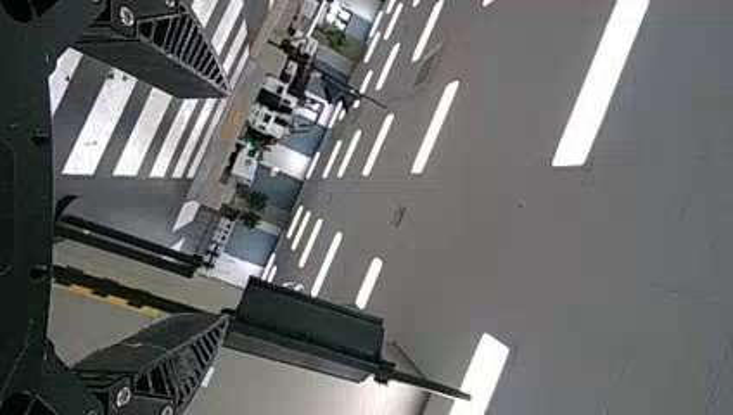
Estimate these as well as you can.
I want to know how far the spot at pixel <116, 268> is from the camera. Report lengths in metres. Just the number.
2.26

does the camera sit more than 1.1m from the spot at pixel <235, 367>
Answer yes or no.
Yes.

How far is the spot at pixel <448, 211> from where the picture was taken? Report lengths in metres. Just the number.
3.52

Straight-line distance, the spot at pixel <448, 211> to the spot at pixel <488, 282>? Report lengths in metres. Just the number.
1.03

